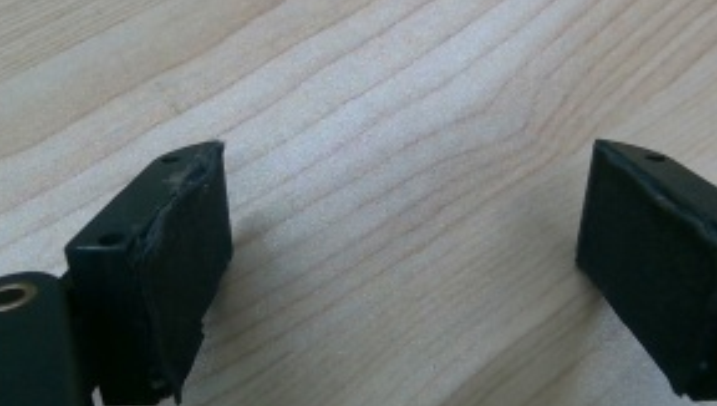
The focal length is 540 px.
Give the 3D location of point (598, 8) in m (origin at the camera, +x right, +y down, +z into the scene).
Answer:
(0.058, -0.047, 0.127)

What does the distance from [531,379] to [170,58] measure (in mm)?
101

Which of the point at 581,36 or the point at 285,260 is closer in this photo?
the point at 285,260

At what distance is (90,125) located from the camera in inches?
4.56

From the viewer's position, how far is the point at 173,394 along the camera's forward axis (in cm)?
7.0

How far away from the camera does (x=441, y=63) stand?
12.1cm

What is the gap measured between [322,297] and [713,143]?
8.9 centimetres

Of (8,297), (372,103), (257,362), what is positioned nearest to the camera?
(8,297)

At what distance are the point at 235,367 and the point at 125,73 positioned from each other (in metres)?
0.07

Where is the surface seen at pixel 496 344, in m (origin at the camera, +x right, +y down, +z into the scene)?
(0.025, 0.025, 0.097)

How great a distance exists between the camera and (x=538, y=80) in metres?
0.12

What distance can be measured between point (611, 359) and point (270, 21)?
10.1 cm

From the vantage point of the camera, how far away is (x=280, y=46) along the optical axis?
124 mm

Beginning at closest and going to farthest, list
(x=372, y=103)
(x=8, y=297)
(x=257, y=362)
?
(x=8, y=297)
(x=257, y=362)
(x=372, y=103)

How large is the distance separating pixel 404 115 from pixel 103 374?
75 mm

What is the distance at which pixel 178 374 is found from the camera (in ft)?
0.23

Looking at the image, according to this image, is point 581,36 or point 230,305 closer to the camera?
point 230,305

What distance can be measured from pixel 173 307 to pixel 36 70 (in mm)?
81

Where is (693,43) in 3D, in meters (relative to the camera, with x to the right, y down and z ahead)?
(0.078, -0.037, 0.123)

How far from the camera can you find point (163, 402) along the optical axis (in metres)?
0.09

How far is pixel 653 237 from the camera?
74 mm

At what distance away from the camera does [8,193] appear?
110mm
